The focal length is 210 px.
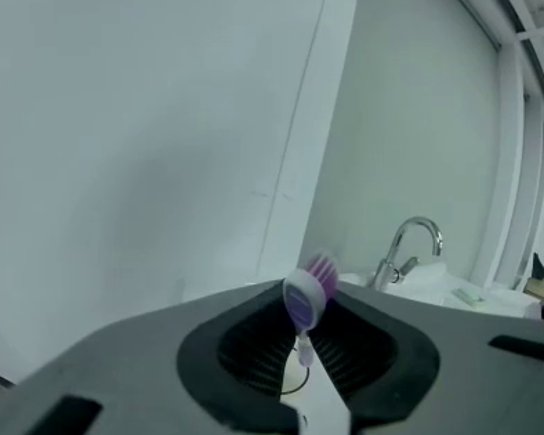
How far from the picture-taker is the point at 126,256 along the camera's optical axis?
1.325 ft

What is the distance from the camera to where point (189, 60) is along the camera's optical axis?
32.9 centimetres

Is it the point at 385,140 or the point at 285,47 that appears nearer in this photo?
the point at 285,47

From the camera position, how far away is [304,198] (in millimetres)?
469

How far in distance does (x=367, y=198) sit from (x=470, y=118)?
0.907m

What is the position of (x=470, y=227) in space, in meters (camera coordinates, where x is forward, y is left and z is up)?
(0.992, -1.237, -0.117)

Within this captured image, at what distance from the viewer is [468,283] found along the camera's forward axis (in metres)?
0.643

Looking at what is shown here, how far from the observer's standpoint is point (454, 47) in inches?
25.16

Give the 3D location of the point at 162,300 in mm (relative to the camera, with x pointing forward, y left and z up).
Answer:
(446, 245, -190)

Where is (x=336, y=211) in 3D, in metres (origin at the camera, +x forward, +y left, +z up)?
(0.677, -0.214, 0.015)

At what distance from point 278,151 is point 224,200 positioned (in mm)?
153

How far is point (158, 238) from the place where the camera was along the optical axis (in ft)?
1.349

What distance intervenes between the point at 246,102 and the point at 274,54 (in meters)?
0.129

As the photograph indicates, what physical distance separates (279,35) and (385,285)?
709mm

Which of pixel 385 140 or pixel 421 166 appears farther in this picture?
pixel 421 166

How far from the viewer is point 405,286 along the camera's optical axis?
2.001ft

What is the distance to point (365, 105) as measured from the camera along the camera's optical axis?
0.602 meters

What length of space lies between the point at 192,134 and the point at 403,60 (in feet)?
2.826

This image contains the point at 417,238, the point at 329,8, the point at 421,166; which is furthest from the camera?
the point at 417,238

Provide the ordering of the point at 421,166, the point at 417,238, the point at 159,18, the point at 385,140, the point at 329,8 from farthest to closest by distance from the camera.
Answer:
the point at 417,238 > the point at 421,166 > the point at 385,140 > the point at 329,8 > the point at 159,18

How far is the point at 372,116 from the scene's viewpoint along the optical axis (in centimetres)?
61.9

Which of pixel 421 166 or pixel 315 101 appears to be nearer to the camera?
pixel 315 101

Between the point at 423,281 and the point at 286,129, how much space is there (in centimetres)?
73.1
